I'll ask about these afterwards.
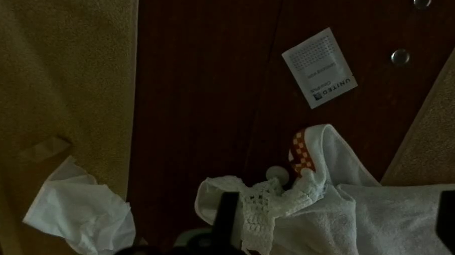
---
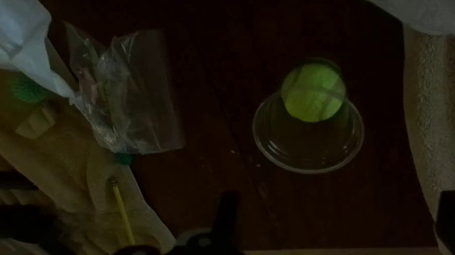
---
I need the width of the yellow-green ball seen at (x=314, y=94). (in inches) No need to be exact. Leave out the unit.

2

